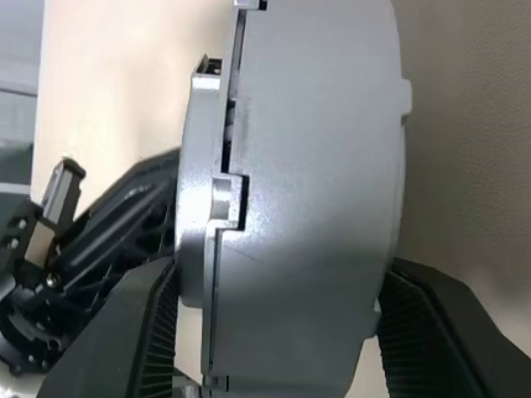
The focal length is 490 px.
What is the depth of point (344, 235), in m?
0.08
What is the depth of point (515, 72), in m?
0.10
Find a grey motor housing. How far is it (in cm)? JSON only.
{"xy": [291, 174], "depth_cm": 8.0}
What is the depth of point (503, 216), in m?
0.10
